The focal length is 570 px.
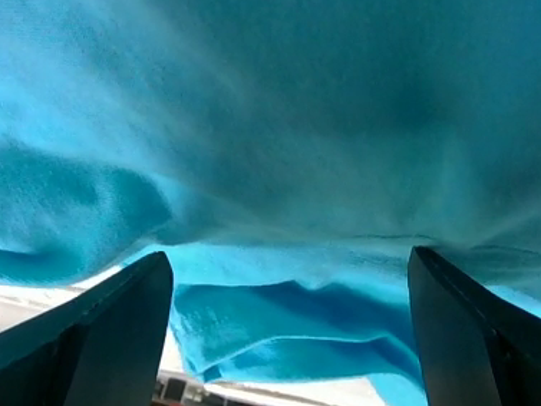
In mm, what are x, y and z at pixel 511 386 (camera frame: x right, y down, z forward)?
(32, 25, 75)

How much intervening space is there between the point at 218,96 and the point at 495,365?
0.065 metres

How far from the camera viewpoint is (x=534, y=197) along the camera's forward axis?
0.107 metres

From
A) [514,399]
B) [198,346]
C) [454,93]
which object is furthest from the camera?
[198,346]

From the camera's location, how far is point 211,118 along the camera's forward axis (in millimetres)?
111

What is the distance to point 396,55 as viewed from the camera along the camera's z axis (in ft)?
0.296

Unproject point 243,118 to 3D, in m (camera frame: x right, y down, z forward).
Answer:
(-0.005, -0.016, 0.109)

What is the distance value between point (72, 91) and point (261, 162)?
4.0 cm

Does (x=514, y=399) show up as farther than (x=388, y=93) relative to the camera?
No

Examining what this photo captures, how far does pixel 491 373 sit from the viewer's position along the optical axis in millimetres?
80

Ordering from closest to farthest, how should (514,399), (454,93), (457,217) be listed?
1. (514,399)
2. (454,93)
3. (457,217)

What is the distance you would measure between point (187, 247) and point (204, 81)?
0.207 ft

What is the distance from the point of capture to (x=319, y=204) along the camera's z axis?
0.129m

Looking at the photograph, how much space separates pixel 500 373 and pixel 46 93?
96 mm

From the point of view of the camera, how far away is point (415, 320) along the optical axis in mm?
141

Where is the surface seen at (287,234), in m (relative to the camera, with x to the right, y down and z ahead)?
(0.004, 0.008, 0.141)

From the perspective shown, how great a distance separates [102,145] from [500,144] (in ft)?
0.271

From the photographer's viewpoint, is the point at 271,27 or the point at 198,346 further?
the point at 198,346

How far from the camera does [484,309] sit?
0.097m

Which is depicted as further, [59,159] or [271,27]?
[59,159]

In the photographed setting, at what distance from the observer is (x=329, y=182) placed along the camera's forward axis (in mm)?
122

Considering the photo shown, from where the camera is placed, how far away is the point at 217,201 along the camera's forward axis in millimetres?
134

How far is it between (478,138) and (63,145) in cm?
8.9
